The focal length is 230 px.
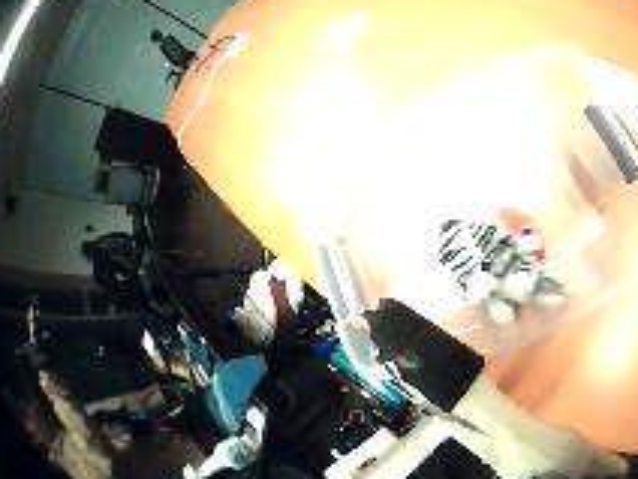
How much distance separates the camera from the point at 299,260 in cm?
58.4

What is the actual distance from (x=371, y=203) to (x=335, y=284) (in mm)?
215

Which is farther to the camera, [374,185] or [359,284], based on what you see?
[374,185]

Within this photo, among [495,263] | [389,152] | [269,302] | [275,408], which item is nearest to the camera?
[495,263]

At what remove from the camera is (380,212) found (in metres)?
0.445

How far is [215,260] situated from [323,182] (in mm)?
2390

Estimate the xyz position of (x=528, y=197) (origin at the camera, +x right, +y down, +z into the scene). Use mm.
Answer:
(351, -67, 274)

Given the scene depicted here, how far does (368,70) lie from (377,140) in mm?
386

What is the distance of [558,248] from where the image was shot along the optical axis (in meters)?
0.237

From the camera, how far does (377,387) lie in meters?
0.469

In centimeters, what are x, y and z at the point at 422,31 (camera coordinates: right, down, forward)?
(24.2, -54.8, 40.0)

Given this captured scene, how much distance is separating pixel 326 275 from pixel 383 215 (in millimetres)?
204

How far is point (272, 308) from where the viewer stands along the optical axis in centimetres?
121.0

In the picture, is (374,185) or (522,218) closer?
(522,218)

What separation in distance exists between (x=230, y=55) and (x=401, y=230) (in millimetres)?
1411

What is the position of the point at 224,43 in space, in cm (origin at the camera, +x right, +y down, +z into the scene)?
(-73.0, -128.3, 117.8)

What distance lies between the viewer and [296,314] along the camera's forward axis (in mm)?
1225

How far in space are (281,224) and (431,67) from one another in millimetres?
557

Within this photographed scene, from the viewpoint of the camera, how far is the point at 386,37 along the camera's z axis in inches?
18.26

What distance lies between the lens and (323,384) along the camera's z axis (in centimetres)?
61.3

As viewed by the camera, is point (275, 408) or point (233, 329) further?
point (233, 329)

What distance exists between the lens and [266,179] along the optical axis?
0.687m

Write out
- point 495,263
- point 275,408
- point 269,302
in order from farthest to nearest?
point 269,302 → point 275,408 → point 495,263
